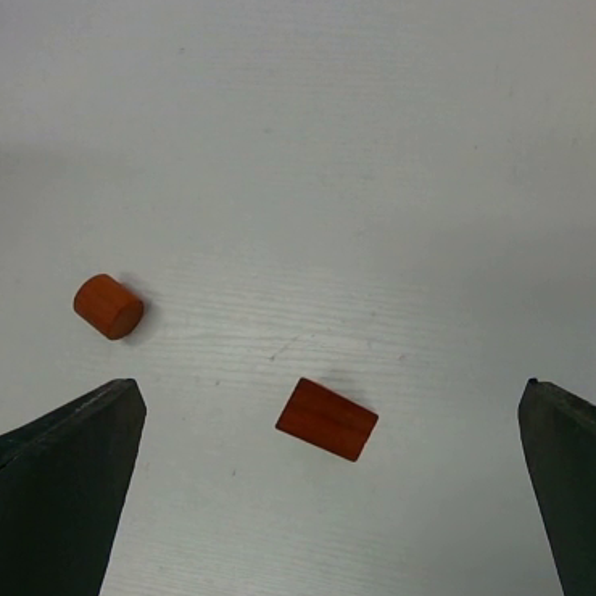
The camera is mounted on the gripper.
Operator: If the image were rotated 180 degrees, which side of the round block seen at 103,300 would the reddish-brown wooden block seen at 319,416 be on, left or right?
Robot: left
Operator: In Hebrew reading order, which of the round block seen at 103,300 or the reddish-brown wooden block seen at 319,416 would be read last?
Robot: the round block
